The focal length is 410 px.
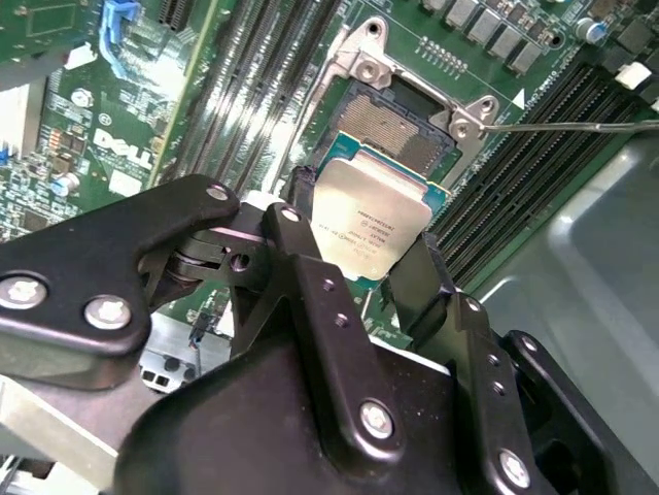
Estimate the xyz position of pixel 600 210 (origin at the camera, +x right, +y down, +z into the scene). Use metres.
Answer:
(0.122, -0.015, 0.181)

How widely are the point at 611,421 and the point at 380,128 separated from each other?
0.136 metres

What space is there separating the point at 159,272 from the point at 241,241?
2.1 centimetres

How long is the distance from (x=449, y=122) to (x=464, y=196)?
0.120ft

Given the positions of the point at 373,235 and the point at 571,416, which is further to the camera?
the point at 373,235

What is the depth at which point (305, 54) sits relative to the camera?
6.23 inches

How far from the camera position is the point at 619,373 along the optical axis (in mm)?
140

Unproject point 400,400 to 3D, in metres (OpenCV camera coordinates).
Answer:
(0.014, 0.030, 0.078)

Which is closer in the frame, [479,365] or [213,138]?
[479,365]

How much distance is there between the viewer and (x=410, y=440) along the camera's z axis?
0.071 metres

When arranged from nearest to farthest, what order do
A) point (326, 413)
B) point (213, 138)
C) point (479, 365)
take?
1. point (326, 413)
2. point (479, 365)
3. point (213, 138)

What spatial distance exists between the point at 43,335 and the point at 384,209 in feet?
0.367

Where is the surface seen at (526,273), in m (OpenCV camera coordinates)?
(0.098, 0.015, 0.200)

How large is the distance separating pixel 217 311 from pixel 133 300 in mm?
180

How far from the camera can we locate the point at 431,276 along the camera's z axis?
0.444 ft

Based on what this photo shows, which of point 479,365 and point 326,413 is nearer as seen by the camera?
point 326,413

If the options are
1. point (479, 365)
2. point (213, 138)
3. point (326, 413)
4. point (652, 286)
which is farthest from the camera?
point (213, 138)

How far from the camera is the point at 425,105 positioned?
169mm

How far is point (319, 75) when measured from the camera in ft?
0.534

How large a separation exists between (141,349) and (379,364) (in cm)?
4.0

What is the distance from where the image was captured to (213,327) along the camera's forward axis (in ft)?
0.811

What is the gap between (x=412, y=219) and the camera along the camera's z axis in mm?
149

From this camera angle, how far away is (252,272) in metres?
0.109
